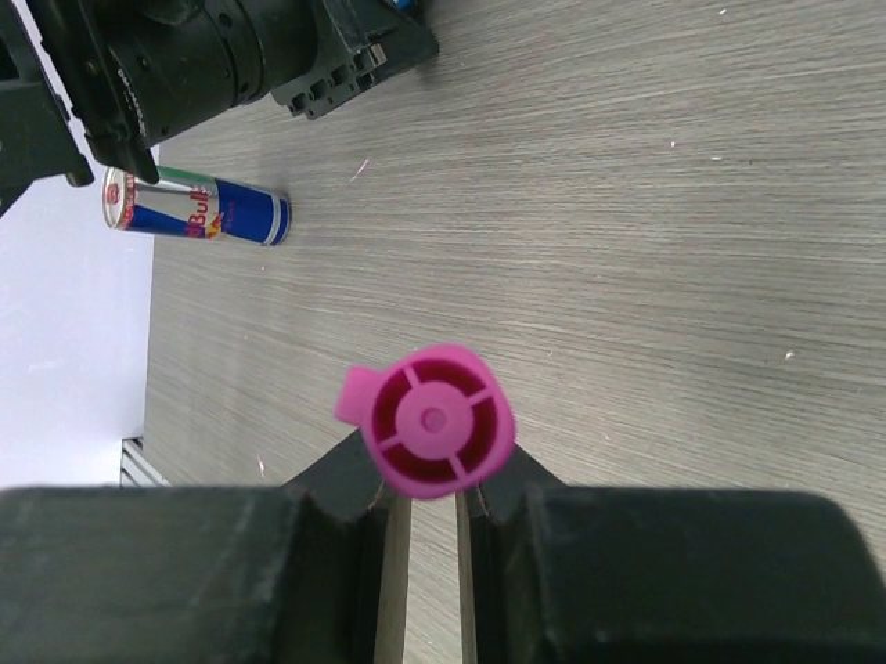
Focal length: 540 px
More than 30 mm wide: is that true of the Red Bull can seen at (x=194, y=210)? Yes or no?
Yes
